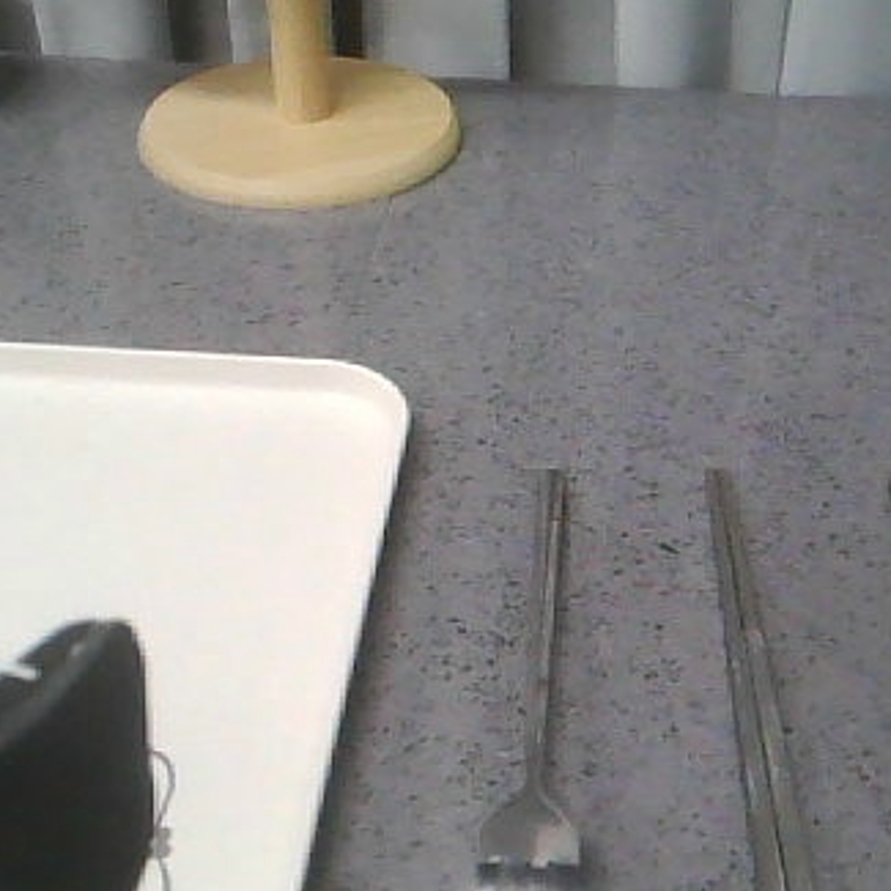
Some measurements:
how far in front of the tool tip is the fork at (530, 848), along the approach
In meters, please. Answer: Approximately 0.165 m.
pointing at the fork at (530, 848): required horizontal and vertical move
In meters, please. Answer: Left: 0.012 m and down: 0.159 m.
